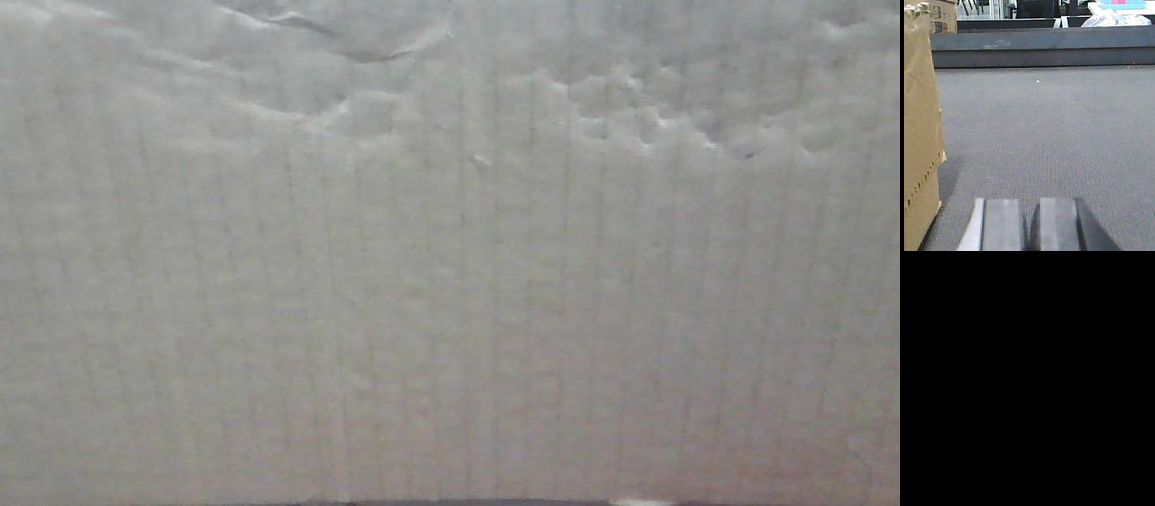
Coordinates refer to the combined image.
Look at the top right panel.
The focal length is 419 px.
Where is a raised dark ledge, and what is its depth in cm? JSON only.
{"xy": [1113, 53], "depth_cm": 96.3}
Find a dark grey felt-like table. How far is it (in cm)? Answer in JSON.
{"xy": [1139, 146], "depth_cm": 54.6}
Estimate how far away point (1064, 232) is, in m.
0.097
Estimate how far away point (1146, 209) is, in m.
0.411
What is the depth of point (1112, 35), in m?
0.955
